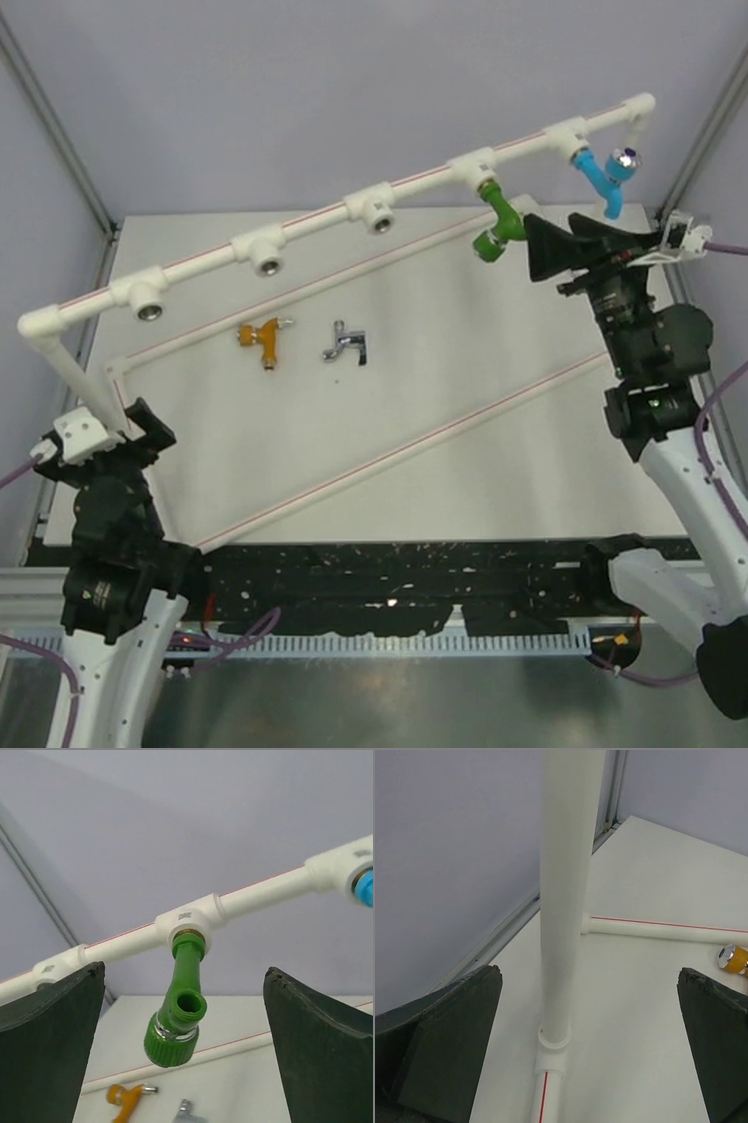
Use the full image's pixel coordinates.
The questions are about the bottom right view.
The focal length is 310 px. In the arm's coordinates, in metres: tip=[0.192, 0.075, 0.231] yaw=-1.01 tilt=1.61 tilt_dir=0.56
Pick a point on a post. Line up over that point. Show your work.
Post: at (568, 905)
Spot straight below the gripper: (568, 1097)
Gap right in the image ≈ -0.013 m
Gap up in the image ≈ 0.056 m
Image right, in the arm's axes = (cos(yaw), sin(yaw)) = (cos(-1.01), sin(-1.01)) = (0.532, -0.847)
Image up, in the arm's axes = (-sin(yaw), cos(yaw)) = (0.847, 0.532)
Move = gap right × image right + gap up × image up = -0.013 × (0.532, -0.847) + 0.056 × (0.847, 0.532) = (0.041, 0.041) m
New position = tip + move = (0.192, 0.075) + (0.041, 0.041) = (0.233, 0.116) m
Length of the move = √(0.041² + 0.041²) = 0.058 m
Lined up before the move (within 0.02 m)? 0.058 ≥ 0.02, so no
